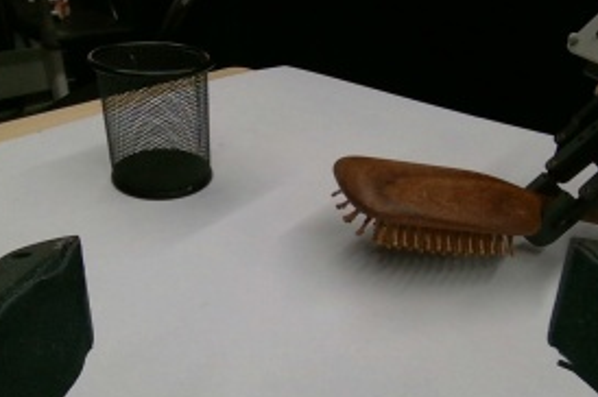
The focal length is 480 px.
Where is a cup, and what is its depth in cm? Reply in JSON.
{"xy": [149, 73], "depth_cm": 31.3}
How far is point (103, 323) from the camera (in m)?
0.261
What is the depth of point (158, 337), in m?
0.256
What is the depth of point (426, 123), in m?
0.560
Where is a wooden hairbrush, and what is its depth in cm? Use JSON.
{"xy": [439, 210], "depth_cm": 29.0}
